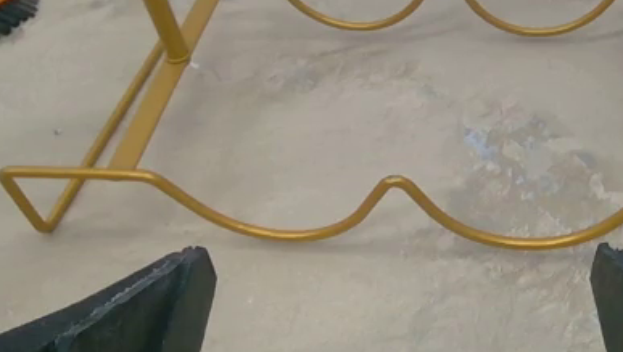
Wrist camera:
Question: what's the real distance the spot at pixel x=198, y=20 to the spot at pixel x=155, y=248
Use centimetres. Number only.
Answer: 11.5

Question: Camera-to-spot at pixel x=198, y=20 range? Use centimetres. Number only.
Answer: 35.7

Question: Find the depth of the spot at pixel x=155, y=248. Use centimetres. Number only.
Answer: 32.5

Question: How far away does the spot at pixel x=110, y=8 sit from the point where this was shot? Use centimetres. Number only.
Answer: 46.5

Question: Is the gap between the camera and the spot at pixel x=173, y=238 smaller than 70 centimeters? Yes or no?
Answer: yes

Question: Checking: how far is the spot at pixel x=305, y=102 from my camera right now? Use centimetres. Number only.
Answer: 37.3

